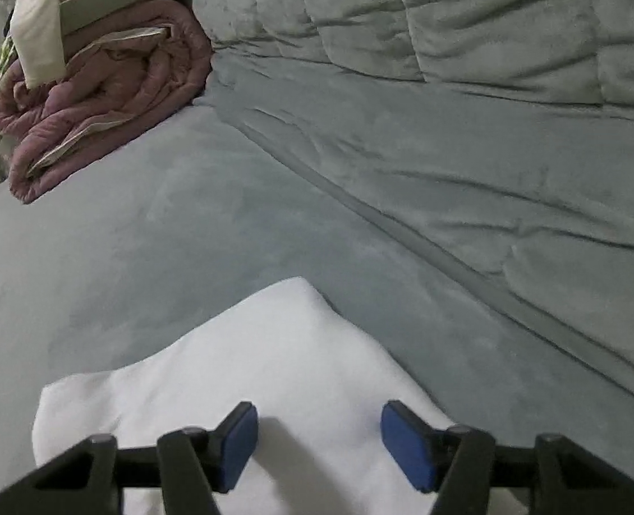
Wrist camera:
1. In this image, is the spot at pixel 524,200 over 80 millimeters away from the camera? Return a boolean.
True
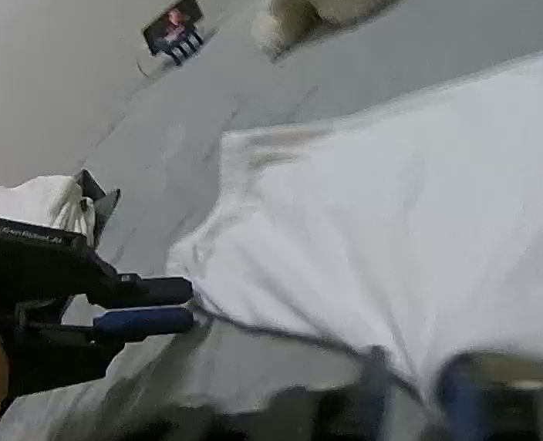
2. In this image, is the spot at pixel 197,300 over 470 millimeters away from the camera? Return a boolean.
False
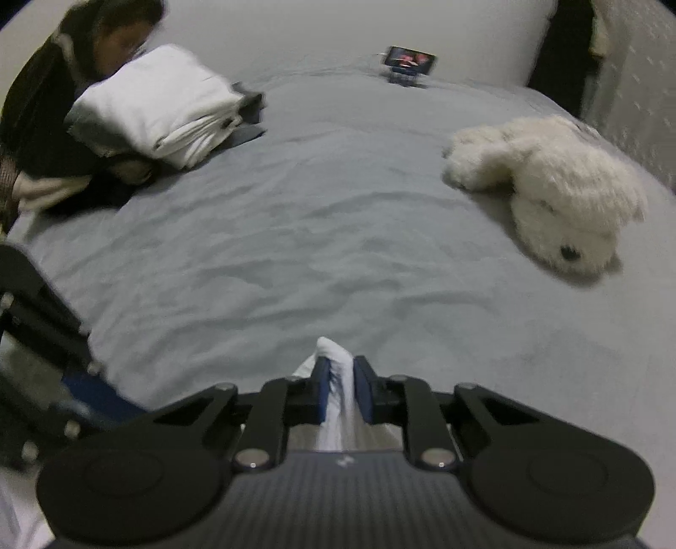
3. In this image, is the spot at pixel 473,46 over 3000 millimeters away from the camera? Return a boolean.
False
